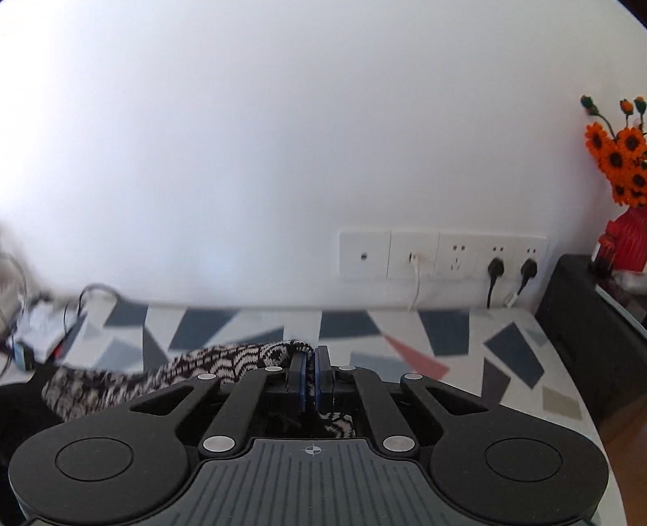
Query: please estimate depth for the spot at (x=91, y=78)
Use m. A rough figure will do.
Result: 0.35 m.
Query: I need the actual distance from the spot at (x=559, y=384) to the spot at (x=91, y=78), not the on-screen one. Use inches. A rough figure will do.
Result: 39 in.
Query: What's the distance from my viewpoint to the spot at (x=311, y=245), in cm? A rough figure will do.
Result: 52 cm.
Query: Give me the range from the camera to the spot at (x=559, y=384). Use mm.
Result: 377 mm.
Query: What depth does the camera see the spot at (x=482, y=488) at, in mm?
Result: 38 mm.
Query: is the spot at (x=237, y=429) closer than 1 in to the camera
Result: Nope.
